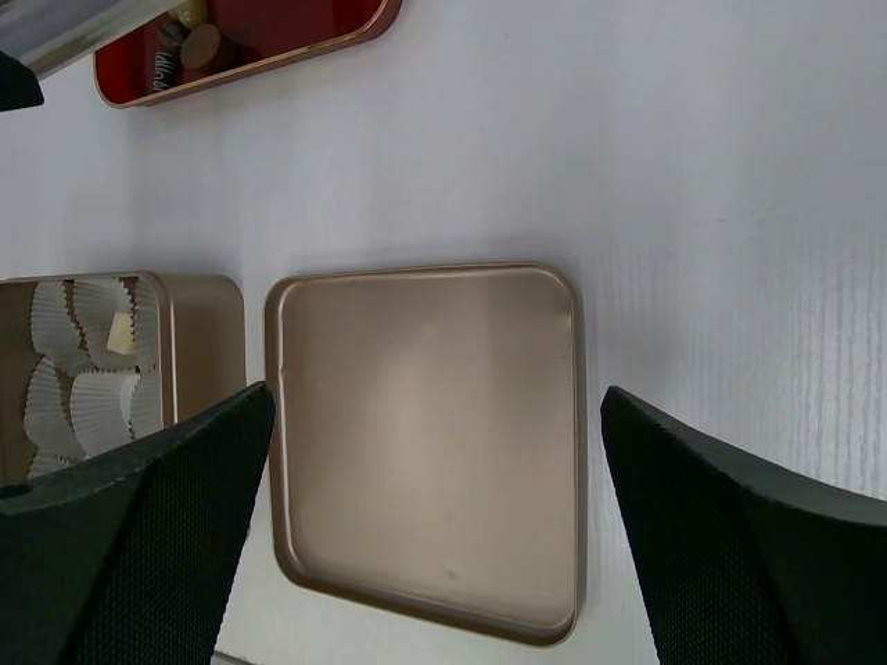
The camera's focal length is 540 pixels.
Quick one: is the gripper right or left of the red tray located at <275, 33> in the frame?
Right
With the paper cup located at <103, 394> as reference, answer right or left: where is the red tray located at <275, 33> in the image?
Right
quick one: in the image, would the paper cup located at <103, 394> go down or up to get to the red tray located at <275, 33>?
Up
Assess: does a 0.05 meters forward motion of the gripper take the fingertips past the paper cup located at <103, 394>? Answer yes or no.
No
